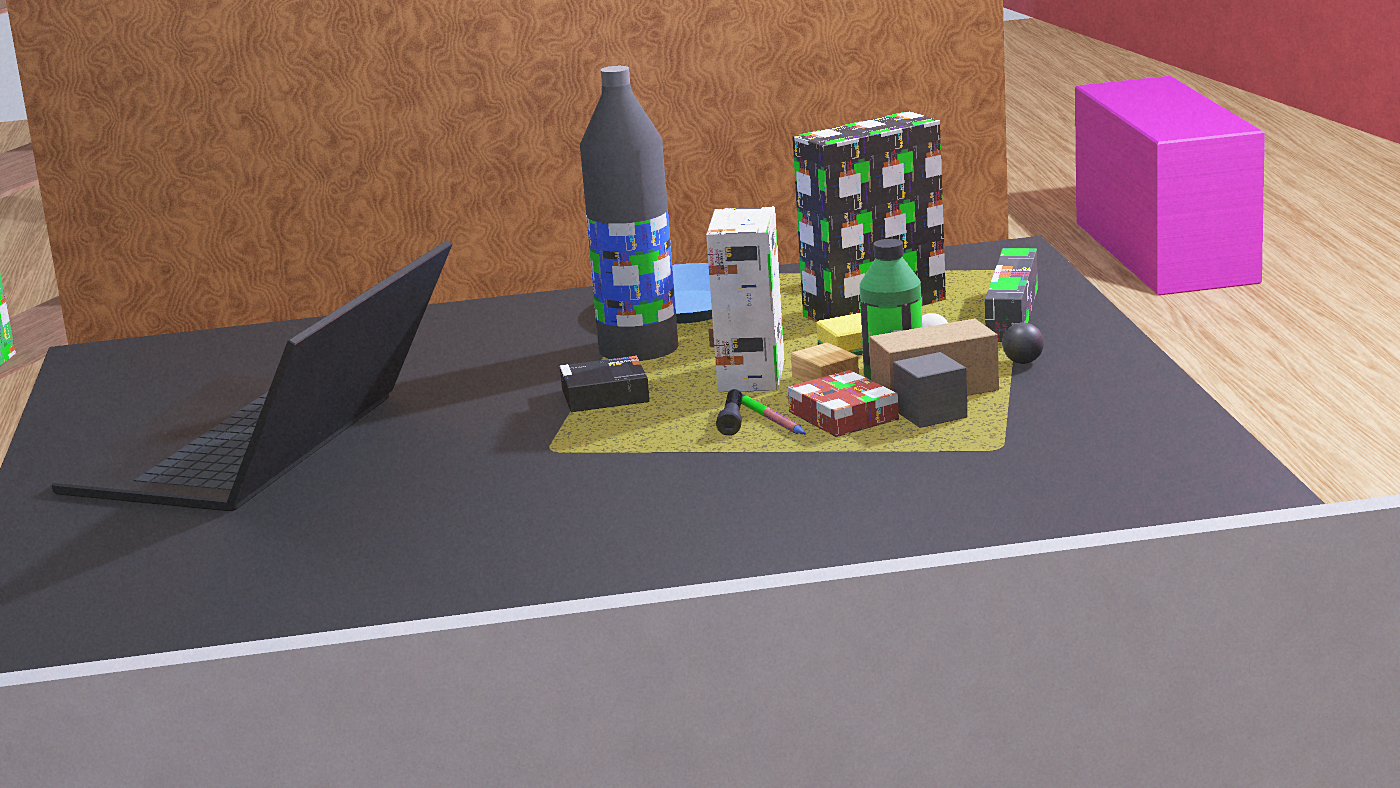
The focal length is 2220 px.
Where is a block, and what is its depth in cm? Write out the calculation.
Location: (822, 362)
Edges: (791, 366), (857, 356)
Apparent size = √((857 - 791)² + (366 - 356)²) = 67 px
Actual size ≈ 7.0 cm
Distance from the camera = focal length · actual size / apparent size = 2220 · 7.0 / 67 = 231.9 cm
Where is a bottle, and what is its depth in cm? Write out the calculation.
Location: (888, 296)
Edges: (861, 310), (921, 307)
Apparent size = √((921 - 861)² + (310 - 307)²) = 60 px
Actual size ≈ 6.1 cm
Distance from the camera = focal length · actual size / apparent size = 2220 · 6.1 / 60 = 225.7 cm
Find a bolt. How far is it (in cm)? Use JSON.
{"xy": [730, 414], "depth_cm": 216.6}
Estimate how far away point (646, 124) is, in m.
2.337
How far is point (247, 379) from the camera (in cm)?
239.9
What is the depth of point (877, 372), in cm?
223.4
